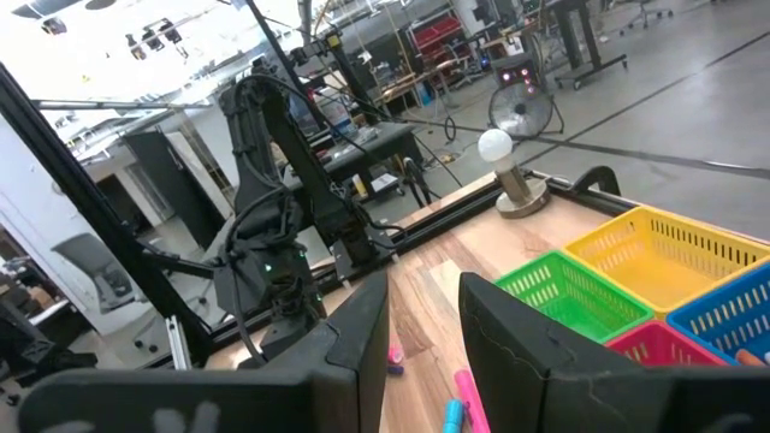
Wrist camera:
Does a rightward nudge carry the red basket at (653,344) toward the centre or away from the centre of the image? Away from the centre.
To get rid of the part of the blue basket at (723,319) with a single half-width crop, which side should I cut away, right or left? Right.
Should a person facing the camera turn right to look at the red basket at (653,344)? No.
